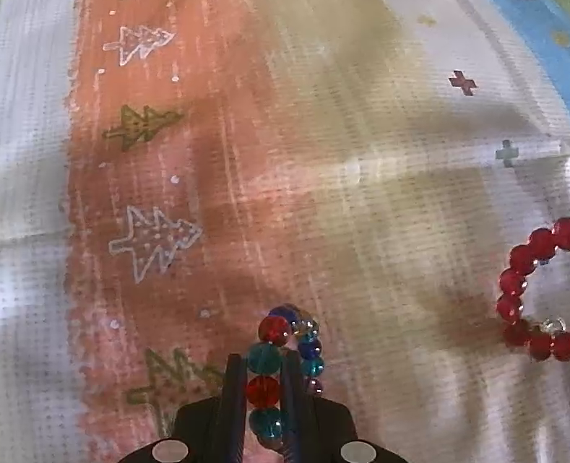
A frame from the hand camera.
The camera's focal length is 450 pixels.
Guess how far the surface at [318, 169] is from the lens. Use millimetres.
=> 214 millimeters
How far is the surface at [324, 169] away from the surface at [243, 343], in millimetres?
=> 92 millimeters
The surface at [311, 201] — depth, in millimetres?
=> 208 millimeters
Give me the range from the camera to the surface at [243, 343]. Use millimetres.
=> 179 millimeters
